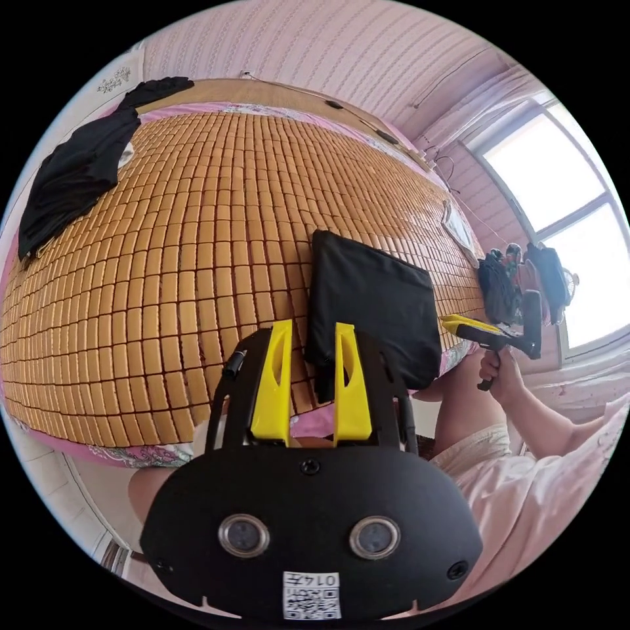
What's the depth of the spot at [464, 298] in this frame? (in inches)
19.6 in or so.
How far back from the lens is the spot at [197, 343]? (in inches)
Close to 7.5 in.
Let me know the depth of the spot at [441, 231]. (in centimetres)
Approximately 56.8 cm.
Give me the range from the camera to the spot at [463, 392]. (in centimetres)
Estimated at 38.7 cm.
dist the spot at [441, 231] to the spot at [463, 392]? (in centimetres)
~57.4 cm
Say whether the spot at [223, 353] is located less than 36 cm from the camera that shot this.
Yes
